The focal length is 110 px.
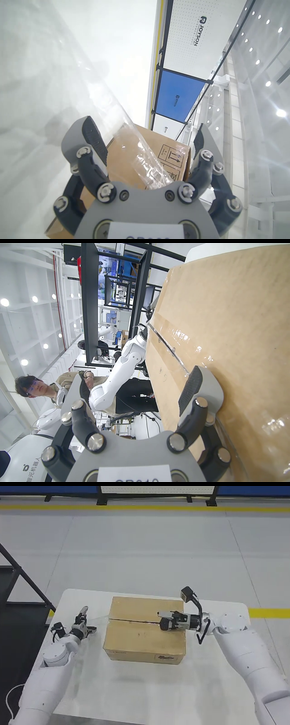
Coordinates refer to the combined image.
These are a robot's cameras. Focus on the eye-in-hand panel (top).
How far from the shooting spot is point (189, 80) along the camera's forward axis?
7.343 feet

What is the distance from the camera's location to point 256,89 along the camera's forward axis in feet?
23.190

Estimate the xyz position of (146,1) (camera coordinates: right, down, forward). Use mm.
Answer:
(-21, -1247, 1062)

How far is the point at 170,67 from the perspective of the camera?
7.240 ft

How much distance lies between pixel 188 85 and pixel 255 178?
757.6cm

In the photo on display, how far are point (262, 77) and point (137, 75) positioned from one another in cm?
978.4

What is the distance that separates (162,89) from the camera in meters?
2.684

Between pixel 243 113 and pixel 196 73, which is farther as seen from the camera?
pixel 243 113

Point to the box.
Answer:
[126,162]

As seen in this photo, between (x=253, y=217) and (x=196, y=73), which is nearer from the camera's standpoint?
(x=196, y=73)

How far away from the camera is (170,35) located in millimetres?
1785

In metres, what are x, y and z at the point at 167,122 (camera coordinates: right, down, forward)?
(0.656, 0.109, 3.590)

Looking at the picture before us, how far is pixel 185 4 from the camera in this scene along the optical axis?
1.405m

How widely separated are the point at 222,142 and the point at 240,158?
142.8cm

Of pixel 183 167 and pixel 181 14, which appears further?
pixel 181 14

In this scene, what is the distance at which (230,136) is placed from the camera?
7.701 meters

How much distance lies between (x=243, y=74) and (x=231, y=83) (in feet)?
3.588

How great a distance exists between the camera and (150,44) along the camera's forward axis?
1540 millimetres
